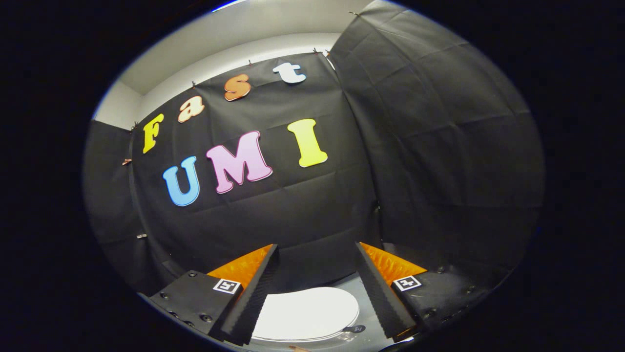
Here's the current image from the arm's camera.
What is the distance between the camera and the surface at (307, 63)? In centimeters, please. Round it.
88 centimeters
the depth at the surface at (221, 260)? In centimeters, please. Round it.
79 centimeters
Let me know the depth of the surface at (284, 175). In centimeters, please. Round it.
85 centimeters
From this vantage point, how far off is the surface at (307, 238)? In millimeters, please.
879 millimeters
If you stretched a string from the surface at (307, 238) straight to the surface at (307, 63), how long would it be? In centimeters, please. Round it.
143 centimeters
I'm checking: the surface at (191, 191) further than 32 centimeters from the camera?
yes
